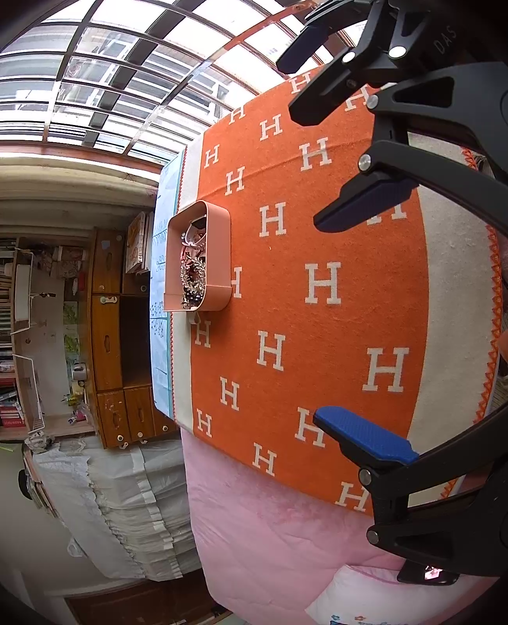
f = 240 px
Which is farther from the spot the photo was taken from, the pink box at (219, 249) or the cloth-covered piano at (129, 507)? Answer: the cloth-covered piano
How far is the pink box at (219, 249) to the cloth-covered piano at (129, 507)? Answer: 1.538 meters
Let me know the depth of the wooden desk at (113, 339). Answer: 1.101 meters
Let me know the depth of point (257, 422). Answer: 0.322 meters
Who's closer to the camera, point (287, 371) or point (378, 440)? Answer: point (378, 440)
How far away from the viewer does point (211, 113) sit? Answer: 0.648 meters
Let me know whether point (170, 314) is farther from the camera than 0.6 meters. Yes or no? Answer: no
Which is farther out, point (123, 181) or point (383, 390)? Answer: point (123, 181)
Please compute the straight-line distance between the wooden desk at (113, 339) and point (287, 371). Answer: 1.095 meters
